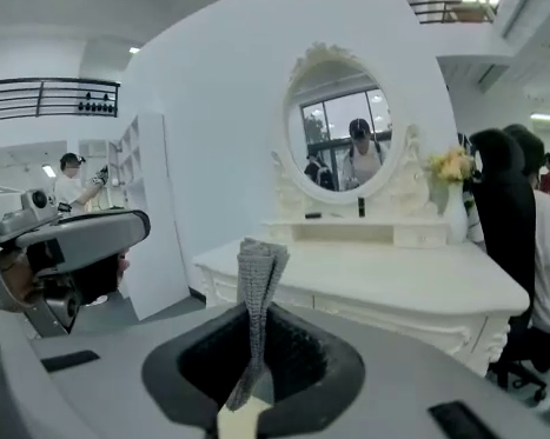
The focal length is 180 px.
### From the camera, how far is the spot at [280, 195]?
approximately 33.8 inches

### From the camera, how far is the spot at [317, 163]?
approximately 30.2 inches

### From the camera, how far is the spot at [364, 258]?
approximately 20.0 inches

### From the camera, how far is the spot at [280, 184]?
approximately 33.4 inches

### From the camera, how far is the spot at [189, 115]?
approximately 46.3 inches

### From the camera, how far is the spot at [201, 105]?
approximately 42.4 inches

